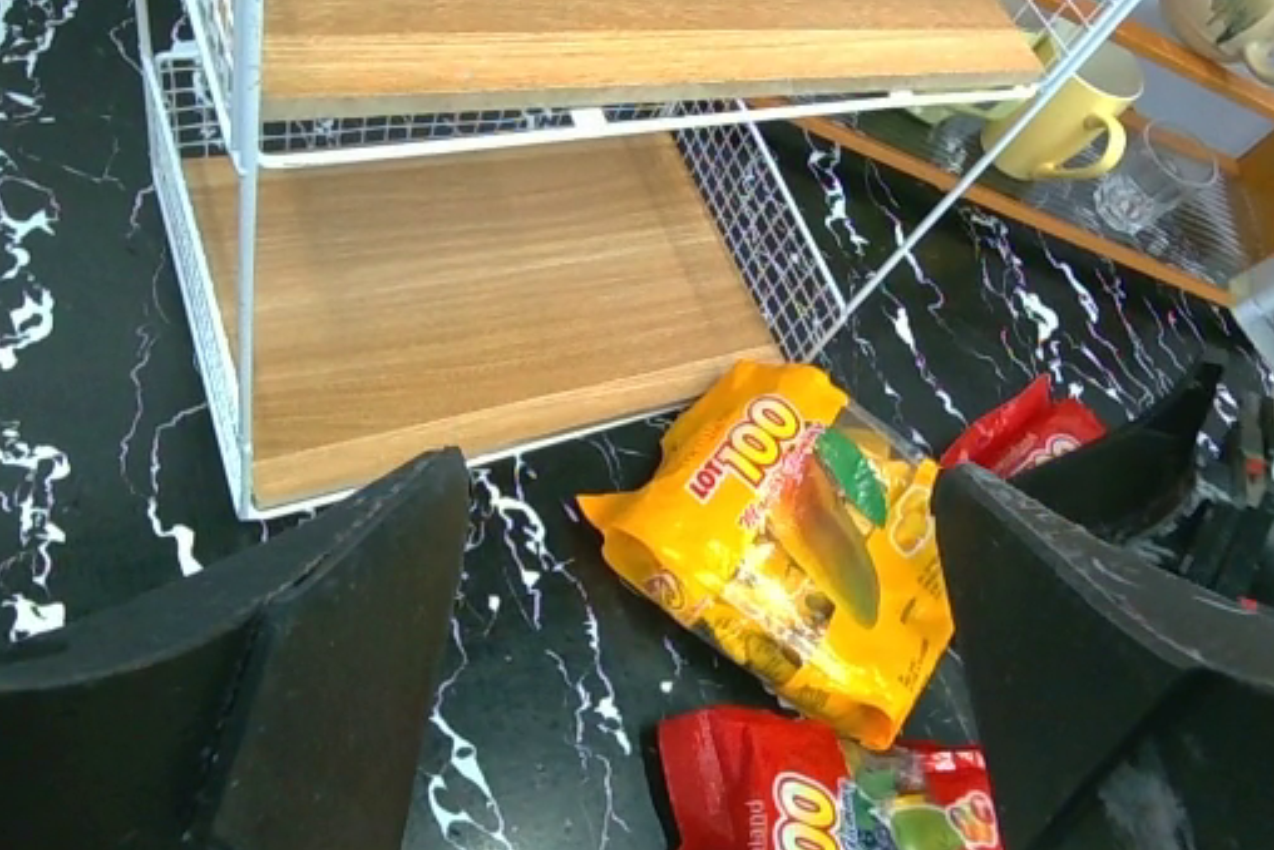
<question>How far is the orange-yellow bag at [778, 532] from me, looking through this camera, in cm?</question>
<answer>Around 45 cm.</answer>
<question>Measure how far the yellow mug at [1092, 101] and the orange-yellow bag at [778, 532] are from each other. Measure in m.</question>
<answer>Roughly 0.40 m.</answer>
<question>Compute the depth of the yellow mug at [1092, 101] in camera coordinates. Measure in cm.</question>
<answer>Roughly 66 cm from the viewpoint.</answer>
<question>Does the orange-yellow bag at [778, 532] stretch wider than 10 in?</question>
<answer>nope</answer>
